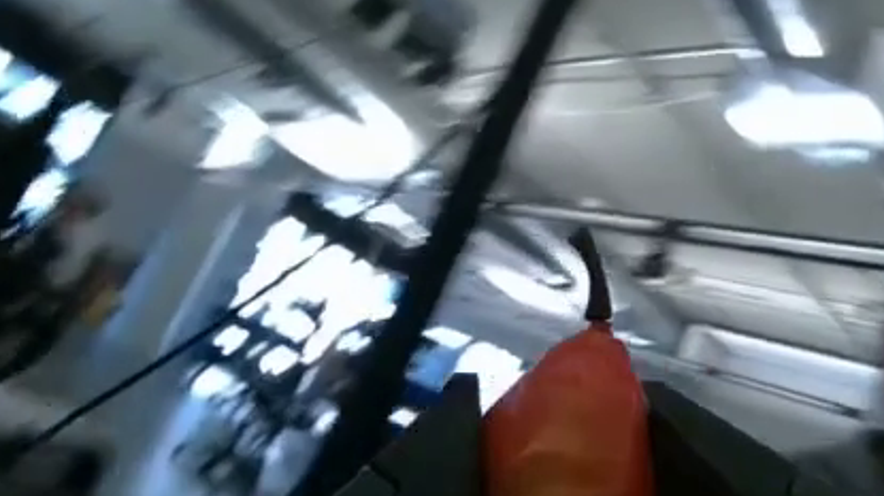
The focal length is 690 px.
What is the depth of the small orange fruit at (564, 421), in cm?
9.3
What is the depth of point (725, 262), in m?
4.13
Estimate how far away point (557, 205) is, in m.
4.42
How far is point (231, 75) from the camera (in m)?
3.94
